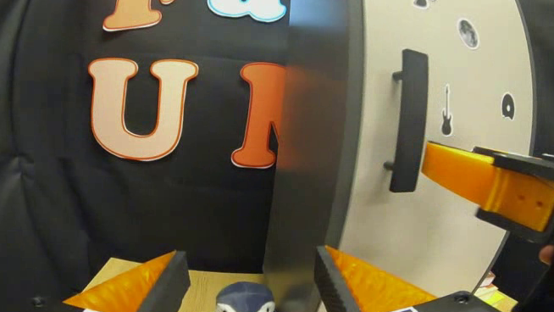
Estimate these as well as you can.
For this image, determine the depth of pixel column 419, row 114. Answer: Approx. 8.8 inches
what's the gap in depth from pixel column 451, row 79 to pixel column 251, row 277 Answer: Approx. 19.2 inches
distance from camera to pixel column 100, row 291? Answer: Approx. 3.4 inches
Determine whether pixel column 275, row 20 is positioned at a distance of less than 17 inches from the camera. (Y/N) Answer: N
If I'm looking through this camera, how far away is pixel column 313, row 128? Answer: Approx. 13.9 inches
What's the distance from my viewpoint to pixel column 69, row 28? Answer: Approx. 22.2 inches
